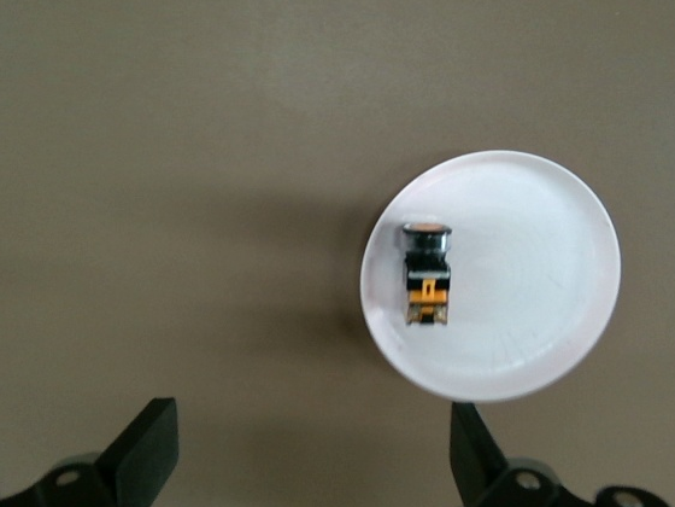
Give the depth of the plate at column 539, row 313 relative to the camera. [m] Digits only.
0.347
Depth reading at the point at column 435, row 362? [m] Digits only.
0.353
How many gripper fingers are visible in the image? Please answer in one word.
Two
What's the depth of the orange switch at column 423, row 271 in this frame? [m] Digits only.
0.307
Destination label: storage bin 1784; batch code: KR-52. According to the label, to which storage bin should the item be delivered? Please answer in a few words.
Storage bin 1784
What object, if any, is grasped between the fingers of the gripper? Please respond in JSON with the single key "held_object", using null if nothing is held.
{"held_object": null}
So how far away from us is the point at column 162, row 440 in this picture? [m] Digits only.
0.140
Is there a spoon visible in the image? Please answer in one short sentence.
No, there is no spoon visible.
